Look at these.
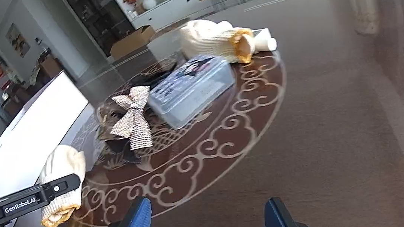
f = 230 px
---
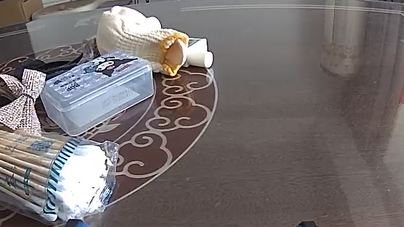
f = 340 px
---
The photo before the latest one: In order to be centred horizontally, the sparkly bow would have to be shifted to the right.
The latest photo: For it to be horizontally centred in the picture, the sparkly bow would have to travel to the right.
